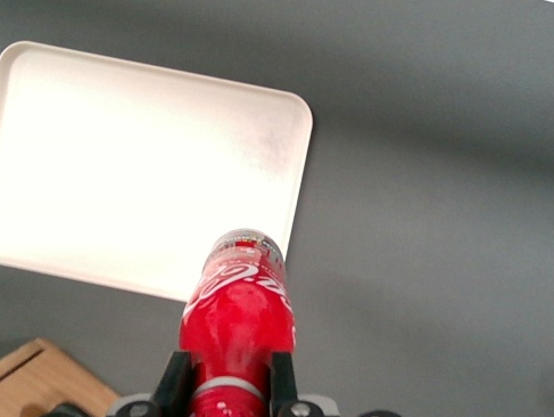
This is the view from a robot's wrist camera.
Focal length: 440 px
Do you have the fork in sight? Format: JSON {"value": false}
